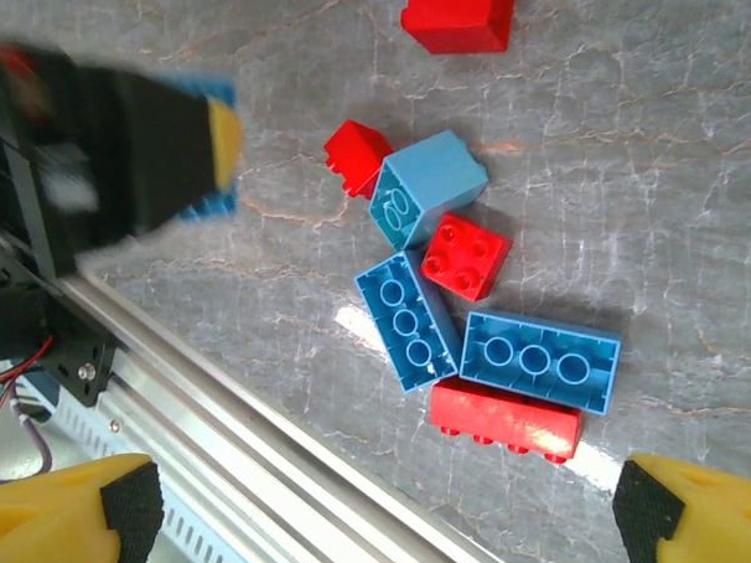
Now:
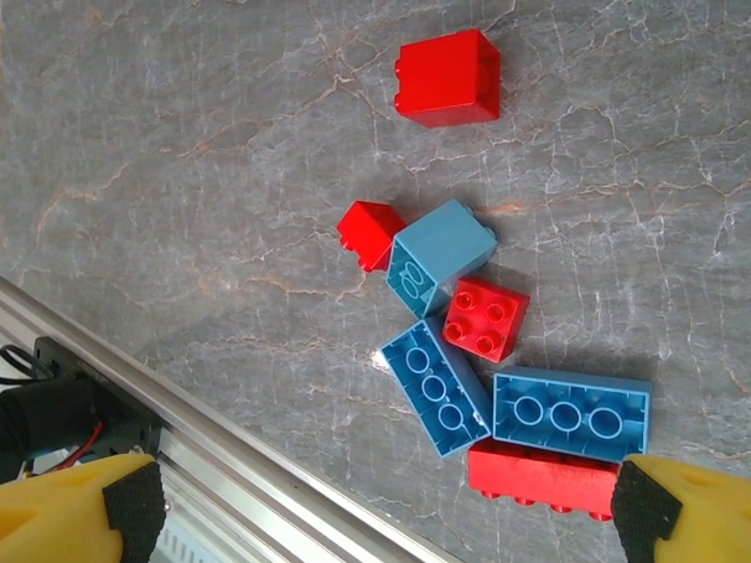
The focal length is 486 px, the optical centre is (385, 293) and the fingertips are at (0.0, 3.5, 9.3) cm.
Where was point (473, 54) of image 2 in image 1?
out of view
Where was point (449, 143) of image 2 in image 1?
[451, 72]
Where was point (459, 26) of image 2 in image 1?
out of view
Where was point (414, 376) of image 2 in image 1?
[386, 309]
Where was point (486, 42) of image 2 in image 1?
out of view
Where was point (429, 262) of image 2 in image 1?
[417, 188]
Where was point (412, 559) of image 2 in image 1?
[362, 496]
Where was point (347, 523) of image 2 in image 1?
[300, 457]
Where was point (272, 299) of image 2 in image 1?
[246, 222]
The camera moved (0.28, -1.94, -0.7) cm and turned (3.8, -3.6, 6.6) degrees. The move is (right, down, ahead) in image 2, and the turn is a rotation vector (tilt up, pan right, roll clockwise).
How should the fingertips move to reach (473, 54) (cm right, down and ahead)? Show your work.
Same point in image 1: out of view, so can't triangulate
Depth by eye: about 20.8 cm
Right of the camera = (x - centre x) * depth / focal length = (473 - 385) * 20.8 / 486 = 3.8 cm
Down from the camera = (y - centre y) * depth / focal length = (54 - 293) * 20.8 / 486 = -10.2 cm
Offset = (right, down, depth) - fingertips = (3.8, -10.2, 20.8) - (0.0, 3.5, 9.3) = (3.8, -13.7, 11.5) cm
Between the fingers? no
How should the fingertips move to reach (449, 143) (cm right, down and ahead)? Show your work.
Same point in image 1: (451, 72)
Lens distortion: small
Without the rotation = (451, 72) rotated by (-3.8, 3.6, -6.6) degrees = (456, 100)
Parallax in y = 100 - 143 = -43 px
Pixels from centre = 100 - 293 = -193 px
Depth = (focal length * move down - pixels from centre * move ahead) / parallax = (486 * (-1.94) - (-193) * (-0.7)) / (-43) = (-942.84 - 135.1) / (-43) = -1077.94 / (-43) = 25.1 cm
Right of the camera = (x - centre x) * depth / focal length = (449 - 385) * 25.1 / 486 = 3.3 cm
Down from the camera = (y - centre y) * depth / focal length = (143 - 293) * 25.1 / 486 = -7.7 cm
Offset = (right, down, depth) - fingertips = (3.3, -7.7, 25.1) - (0.0, 3.5, 9.3) = (3.3, -11.2, 15.8) cm
Between the fingers? no
